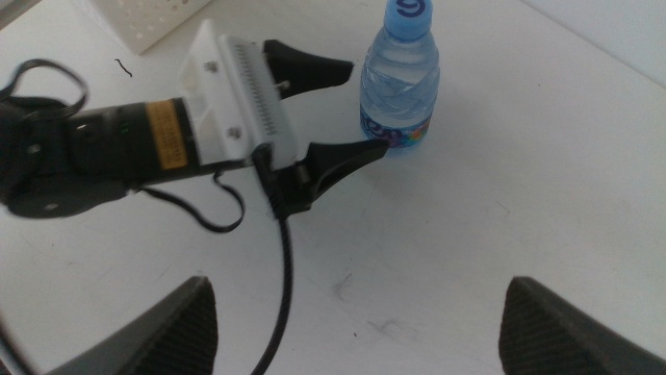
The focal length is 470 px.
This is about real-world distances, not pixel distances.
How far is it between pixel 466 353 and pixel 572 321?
1.011ft

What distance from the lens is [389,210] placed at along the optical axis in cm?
41.9

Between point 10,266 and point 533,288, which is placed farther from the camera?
point 10,266

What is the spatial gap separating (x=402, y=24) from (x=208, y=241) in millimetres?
250

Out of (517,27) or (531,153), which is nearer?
(531,153)

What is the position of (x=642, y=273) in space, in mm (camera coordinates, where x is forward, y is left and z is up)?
(395, -259, -73)

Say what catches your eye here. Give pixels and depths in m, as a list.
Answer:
- bottle (401, 89): 0.346 m

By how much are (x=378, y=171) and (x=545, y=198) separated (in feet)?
0.49

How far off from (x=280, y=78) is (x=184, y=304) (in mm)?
274

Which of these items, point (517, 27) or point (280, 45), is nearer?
point (280, 45)

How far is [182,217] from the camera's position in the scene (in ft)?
1.42

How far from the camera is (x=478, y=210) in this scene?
1.383 ft

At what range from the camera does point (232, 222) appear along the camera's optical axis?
1.398ft

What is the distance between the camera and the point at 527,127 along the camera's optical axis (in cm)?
44.6

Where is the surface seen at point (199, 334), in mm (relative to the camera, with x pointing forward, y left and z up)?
(106, 30, -33)

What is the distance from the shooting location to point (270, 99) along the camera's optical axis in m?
0.26

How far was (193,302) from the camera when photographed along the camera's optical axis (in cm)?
10.2

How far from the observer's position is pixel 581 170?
0.43 meters
